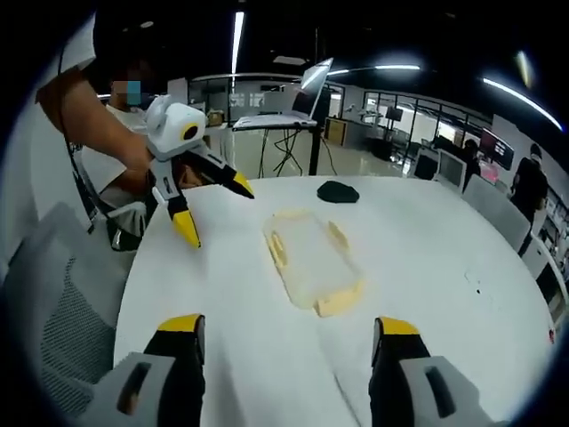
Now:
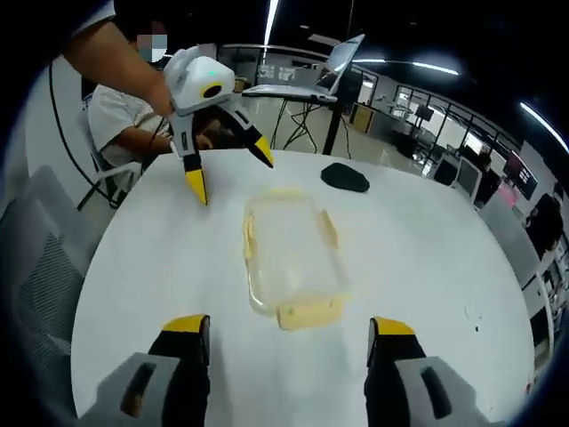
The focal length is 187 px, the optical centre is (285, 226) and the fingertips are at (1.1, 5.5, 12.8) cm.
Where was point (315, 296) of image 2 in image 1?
[340, 287]
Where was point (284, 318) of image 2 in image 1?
[322, 306]
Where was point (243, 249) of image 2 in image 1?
[273, 262]
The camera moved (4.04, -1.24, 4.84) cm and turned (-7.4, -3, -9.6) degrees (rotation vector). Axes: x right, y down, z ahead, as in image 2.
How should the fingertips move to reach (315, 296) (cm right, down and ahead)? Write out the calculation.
Match in image 1: (340, 287)
Lens distortion: small
With the camera's turn undone = (340, 287) rotated by (7.4, 3, 9.6) degrees = (340, 271)
Disparity in x = 340 − 315 = 25 px
Pixels from centre = 340 − 285 = 55 px
Depth = (focal length × move right − pixels from centre × move ahead) / disparity = (187 × 4.04 − 55 × 4.84) / 25 = (755.48 − 266.2) / 25 = 489.28 / 25 = 19.6 cm
Right of the camera ≈ 3.3 cm
Down from the camera ≈ 7.8 cm
Offset = (right, down, depth) − fingertips = (3.3, 7.8, 19.6) − (1.1, 5.5, 12.8) = (2.2, 2.3, 6.8) cm
Would the fingertips close on that exact spot? no
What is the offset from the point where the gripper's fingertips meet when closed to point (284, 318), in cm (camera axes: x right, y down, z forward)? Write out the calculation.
Match in image 1: (322, 306)
Lens distortion: small
With the camera's turn undone = (322, 306) rotated by (7.4, 3, 9.6) degrees = (319, 285)
Disparity in x = 319 − 284 = 35 px
Pixels from centre = 319 − 285 = 34 px
Depth = (focal length × move right − pixels from centre × move ahead) / disparity = (187 × 4.04 − 34 × 4.84) / 35 = (755.48 − 164.56) / 35 = 590.92 / 35 = 16.9 cm
Right of the camera ≈ -0.1 cm
Down from the camera ≈ 9.0 cm
Offset = (right, down, depth) − fingertips = (-0.1, 9.0, 16.9) − (1.1, 5.5, 12.8) = (-1.2, 3.5, 4.1) cm
Would the fingertips close on that exact spot? no
